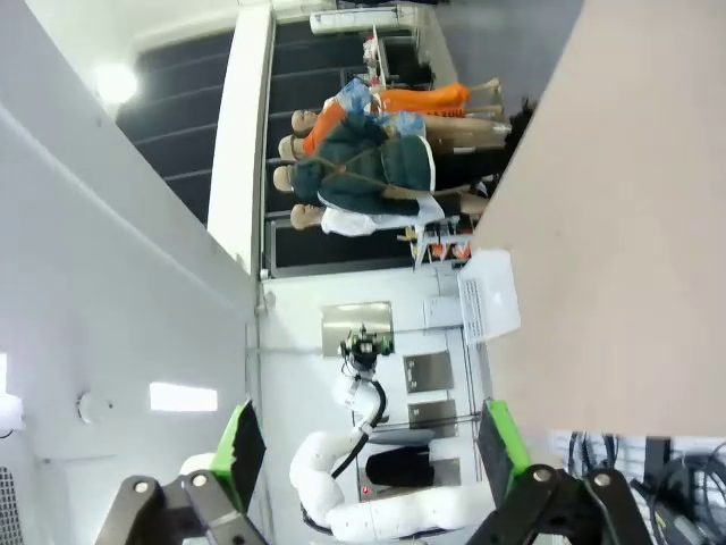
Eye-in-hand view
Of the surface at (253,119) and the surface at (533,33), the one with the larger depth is the surface at (253,119).
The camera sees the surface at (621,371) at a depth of 0.5 meters.
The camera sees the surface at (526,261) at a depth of 0.9 meters.
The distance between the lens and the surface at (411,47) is 5.5 meters.
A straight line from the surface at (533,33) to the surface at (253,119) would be 3.6 meters long.
